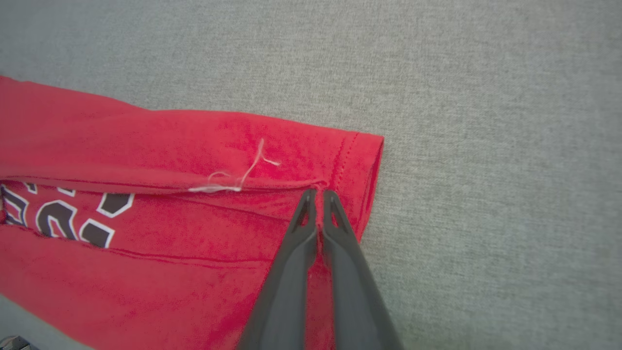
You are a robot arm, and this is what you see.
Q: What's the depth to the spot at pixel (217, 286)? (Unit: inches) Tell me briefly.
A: The spot at pixel (217, 286) sits 4.7 in from the camera.
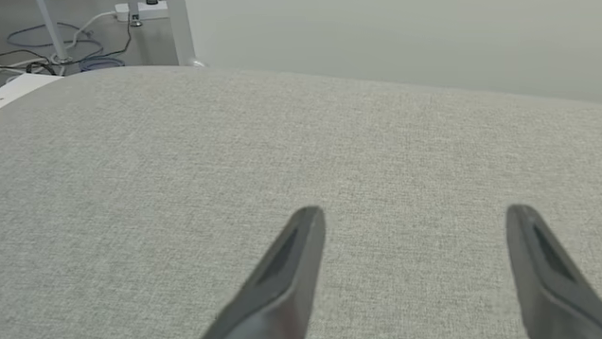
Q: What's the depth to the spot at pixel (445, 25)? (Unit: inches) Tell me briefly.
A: The spot at pixel (445, 25) sits 24.4 in from the camera.
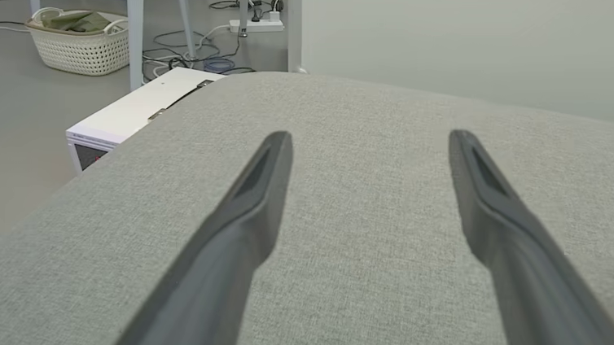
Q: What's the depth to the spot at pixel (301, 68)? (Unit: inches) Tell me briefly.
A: The spot at pixel (301, 68) sits 33.2 in from the camera.
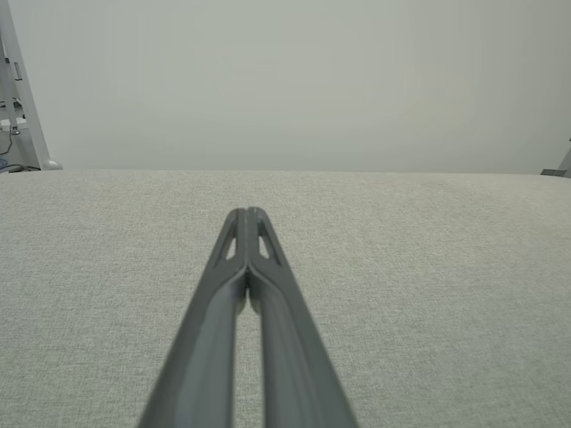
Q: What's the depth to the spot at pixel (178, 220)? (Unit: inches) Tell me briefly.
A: The spot at pixel (178, 220) sits 13.3 in from the camera.
